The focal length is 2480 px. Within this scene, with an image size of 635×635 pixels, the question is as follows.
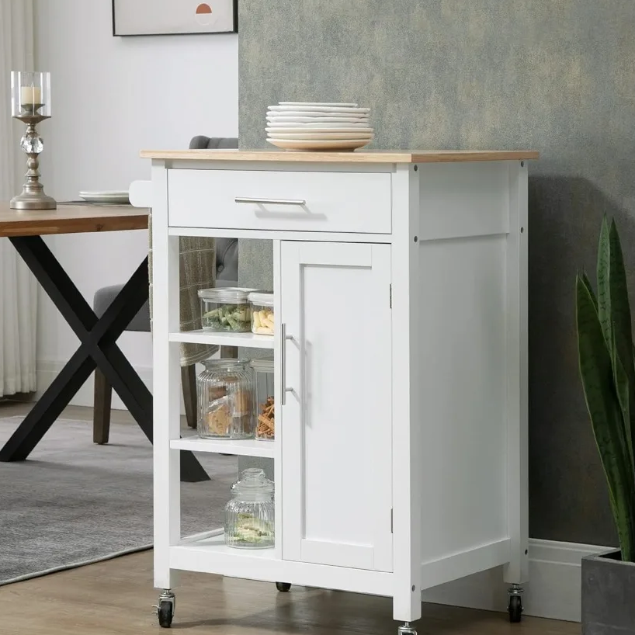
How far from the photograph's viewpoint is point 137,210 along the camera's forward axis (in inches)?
280

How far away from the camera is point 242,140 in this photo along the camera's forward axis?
5.38 m

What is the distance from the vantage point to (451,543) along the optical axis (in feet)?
14.9

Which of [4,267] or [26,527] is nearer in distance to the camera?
[26,527]

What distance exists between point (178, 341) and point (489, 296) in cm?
59

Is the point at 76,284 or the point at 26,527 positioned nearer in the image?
the point at 26,527

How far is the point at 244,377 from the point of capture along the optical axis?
15.7 feet

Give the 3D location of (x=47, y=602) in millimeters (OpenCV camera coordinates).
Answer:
(-547, 577, 5025)

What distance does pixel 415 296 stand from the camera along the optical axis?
4.27 meters

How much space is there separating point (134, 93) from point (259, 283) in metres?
4.02

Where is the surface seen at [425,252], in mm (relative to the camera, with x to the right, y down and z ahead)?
(189, -113, 4327)

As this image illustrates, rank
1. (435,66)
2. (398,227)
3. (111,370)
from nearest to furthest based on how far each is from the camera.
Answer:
(398,227) < (435,66) < (111,370)

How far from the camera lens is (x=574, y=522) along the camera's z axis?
4870 millimetres

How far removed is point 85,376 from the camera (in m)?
7.68

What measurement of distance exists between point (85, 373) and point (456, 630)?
314cm

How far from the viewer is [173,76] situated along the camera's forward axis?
360 inches

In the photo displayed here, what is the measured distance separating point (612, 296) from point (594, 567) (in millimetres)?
462

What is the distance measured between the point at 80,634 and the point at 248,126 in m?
1.28

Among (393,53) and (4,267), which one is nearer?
(393,53)

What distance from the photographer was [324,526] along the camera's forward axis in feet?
14.7

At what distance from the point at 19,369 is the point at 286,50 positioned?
4582 mm

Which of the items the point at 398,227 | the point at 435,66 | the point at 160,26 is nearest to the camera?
the point at 398,227

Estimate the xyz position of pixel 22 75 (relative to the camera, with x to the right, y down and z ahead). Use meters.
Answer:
(-0.83, -0.68, 7.02)
